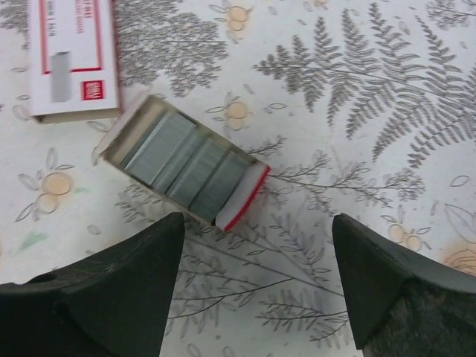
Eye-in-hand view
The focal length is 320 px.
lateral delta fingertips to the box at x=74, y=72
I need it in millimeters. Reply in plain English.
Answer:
It comes to 88 mm to the left.
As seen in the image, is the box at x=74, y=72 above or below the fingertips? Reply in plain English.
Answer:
The box at x=74, y=72 appears above the fingertips in the image.
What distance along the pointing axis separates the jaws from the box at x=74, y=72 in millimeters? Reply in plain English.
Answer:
Approximately 55 mm.
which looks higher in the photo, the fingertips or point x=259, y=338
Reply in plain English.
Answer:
In the photo, the fingertips appear higher than point x=259, y=338.
